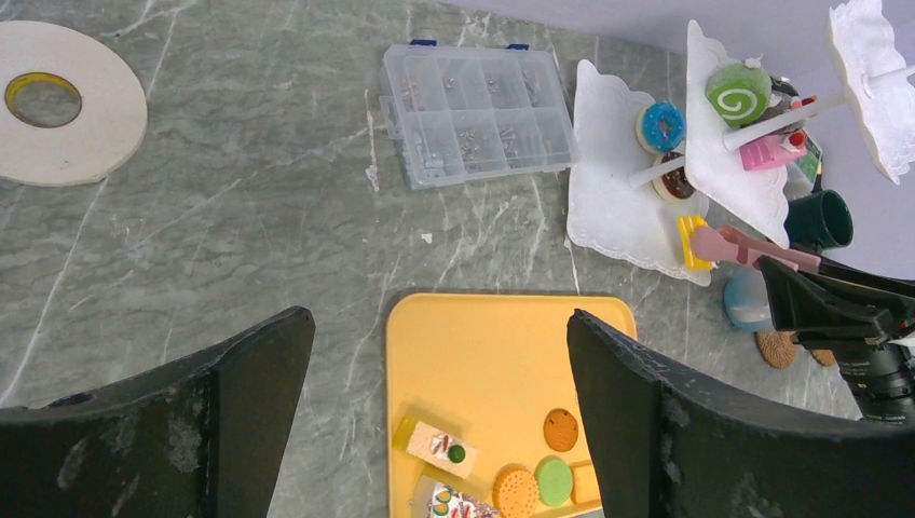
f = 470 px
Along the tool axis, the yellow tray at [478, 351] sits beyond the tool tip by 14.1 centimetres.
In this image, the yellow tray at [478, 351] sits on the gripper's right.
